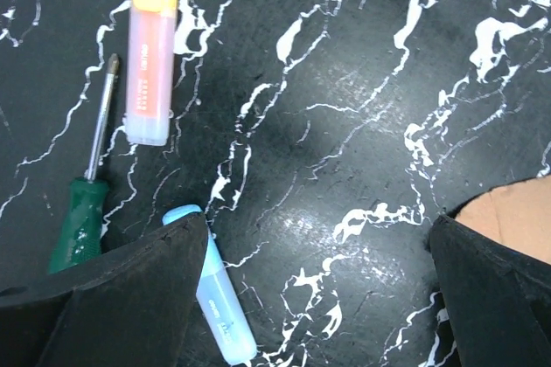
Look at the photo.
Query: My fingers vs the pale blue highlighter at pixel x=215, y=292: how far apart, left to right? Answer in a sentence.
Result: The side offset from the fingertips to the pale blue highlighter at pixel x=215, y=292 works out to 0.067 meters left.
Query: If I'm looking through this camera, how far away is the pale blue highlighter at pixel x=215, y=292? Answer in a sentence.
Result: The pale blue highlighter at pixel x=215, y=292 sits 0.240 meters from the camera.
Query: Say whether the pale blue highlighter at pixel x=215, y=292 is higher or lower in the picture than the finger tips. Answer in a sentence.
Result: In the picture, the pale blue highlighter at pixel x=215, y=292 appears lower than the finger tips.
